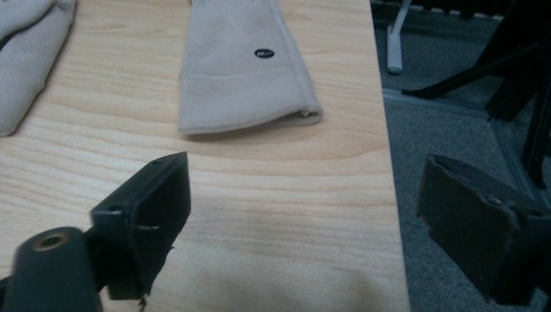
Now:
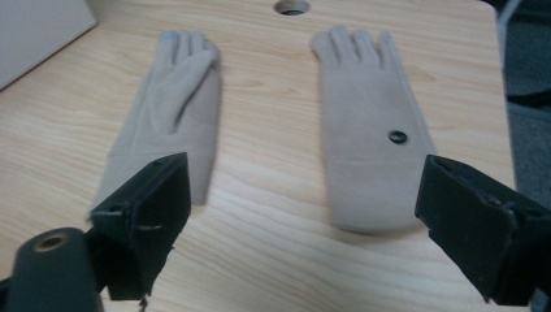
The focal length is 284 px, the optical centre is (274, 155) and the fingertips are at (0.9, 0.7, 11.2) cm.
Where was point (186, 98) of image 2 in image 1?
[13, 29]
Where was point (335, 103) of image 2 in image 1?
[201, 30]
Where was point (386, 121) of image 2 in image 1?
[253, 42]
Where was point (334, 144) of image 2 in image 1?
[193, 63]
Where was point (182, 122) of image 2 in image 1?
[3, 51]
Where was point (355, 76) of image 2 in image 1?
[225, 8]
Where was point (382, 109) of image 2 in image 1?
[250, 33]
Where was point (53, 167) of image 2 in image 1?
out of view
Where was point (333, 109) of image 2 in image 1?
[196, 36]
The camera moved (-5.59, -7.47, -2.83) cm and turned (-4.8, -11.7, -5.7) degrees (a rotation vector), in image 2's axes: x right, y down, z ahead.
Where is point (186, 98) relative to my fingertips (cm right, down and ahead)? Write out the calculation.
Same point in image 1: (13, 29)
Lens distortion: small
With the camera's turn undone = (13, 29) rotated by (4.8, 11.7, 5.7) degrees = (109, 0)
Parallax in y = 0 − 98 = -98 px
Pixels from centre = 0 − 155 = -155 px
Depth = (focal length × move down − pixels from centre × move ahead) / parallax = (284 × (-7.47) − (-155) × (-2.83)) / (-98) = (-2121.48 − 438.65) / (-98) = -2560.13 / (-98) = 26.1 cm
Right of the camera = (x − centre x) × depth / focal length = (186 − 274) × 26.1 / 284 = -8.1 cm
Down from the camera = (y − centre y) × depth / focal length = (98 − 155) × 26.1 / 284 = -5.2 cm
Offset = (right, down, depth) − fingertips = (-8.1, -5.2, 26.1) − (0.9, 0.7, 11.2) = (-9.0, -5.9, 14.9) cm
Is that point where the fingertips would close? no
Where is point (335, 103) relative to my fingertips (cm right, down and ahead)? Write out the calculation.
Same point in image 1: (201, 30)
Lens distortion: small
With the camera's turn undone = (201, 30) rotated by (4.8, 11.7, 5.7) degrees = (273, 0)
Parallax in y = 0 − 103 = -103 px
Pixels from centre = 0 − 155 = -155 px
Depth = (focal length × move down − pixels from centre × move ahead) / parallax = (284 × (-7.47) − (-155) × (-2.83)) / (-103) = (-2121.48 − 438.65) / (-103) = -2560.13 / (-103) = 24.9 cm
Right of the camera = (x − centre x) × depth / focal length = (335 − 274) × 24.9 / 284 = 5.3 cm
Down from the camera = (y − centre y) × depth / focal length = (103 − 155) × 24.9 / 284 = -4.6 cm
Offset = (right, down, depth) − fingertips = (5.3, -4.6, 24.9) − (0.9, 0.7, 11.2) = (4.4, -5.3, 13.7) cm
Is that point where the fingertips would close? no
